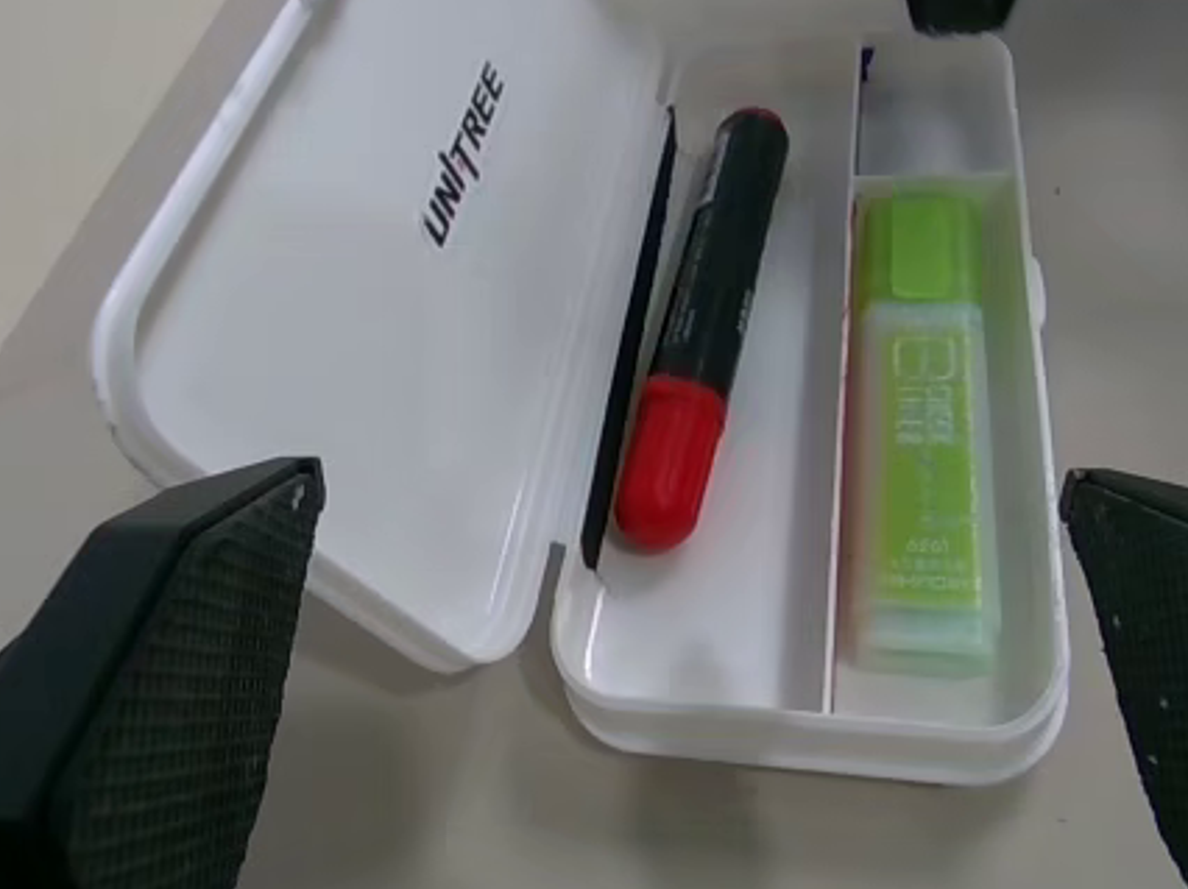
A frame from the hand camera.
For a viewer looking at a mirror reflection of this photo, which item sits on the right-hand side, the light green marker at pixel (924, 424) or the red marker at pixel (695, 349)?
The red marker.
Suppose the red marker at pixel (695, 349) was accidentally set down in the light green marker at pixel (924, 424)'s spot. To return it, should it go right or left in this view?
Left.
